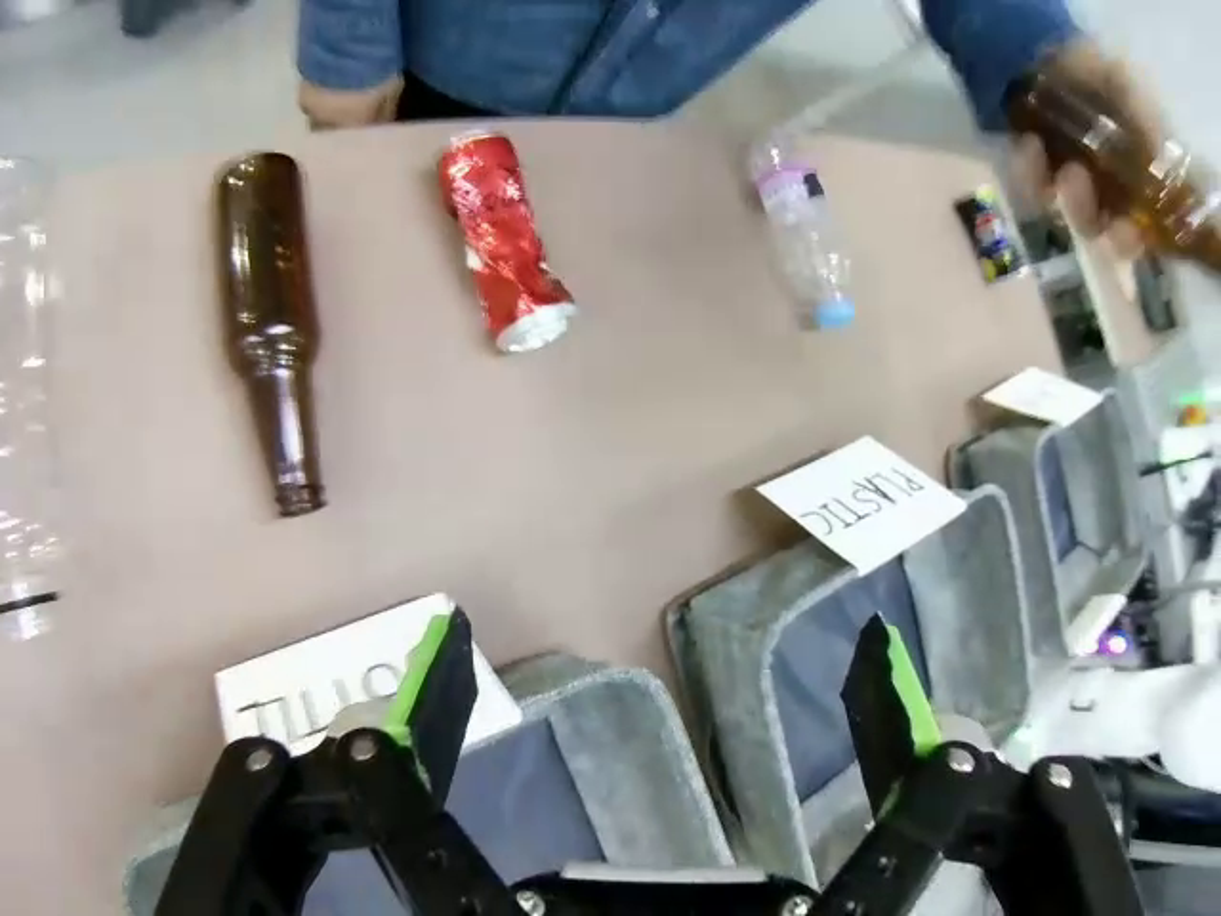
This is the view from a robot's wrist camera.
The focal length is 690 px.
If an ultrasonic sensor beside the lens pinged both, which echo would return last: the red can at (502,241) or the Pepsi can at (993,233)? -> the Pepsi can
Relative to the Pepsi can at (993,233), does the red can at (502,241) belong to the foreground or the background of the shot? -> the foreground
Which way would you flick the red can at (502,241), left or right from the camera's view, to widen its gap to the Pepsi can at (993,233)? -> left
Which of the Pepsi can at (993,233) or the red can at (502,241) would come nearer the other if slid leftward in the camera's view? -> the Pepsi can
